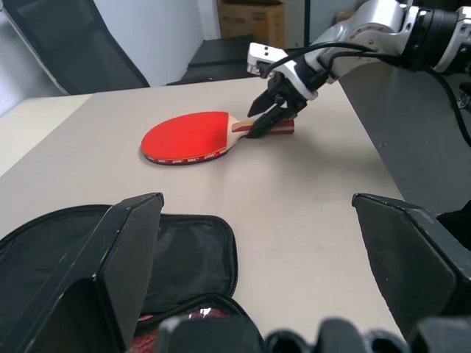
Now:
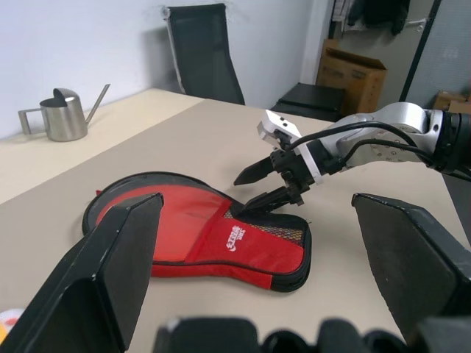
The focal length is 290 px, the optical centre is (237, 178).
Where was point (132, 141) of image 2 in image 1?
[10, 177]
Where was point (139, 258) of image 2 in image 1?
on the gripper
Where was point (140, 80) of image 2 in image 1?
[4, 95]
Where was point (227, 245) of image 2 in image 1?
hidden
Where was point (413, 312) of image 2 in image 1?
on the gripper
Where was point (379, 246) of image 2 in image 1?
on the gripper
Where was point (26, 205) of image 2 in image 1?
out of view
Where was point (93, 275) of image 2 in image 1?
on the gripper
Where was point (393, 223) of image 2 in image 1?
on the gripper
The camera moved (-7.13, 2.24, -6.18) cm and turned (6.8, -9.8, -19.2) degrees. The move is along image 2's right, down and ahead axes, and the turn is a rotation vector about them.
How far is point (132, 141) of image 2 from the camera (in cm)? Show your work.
Match in image 1: (10, 177)
Lens distortion: too large to triangulate
Depth ≈ 62.8 cm
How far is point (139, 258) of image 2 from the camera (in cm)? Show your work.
Match in image 1: it moves with the camera, so can't triangulate
Depth ≈ 8.0 cm
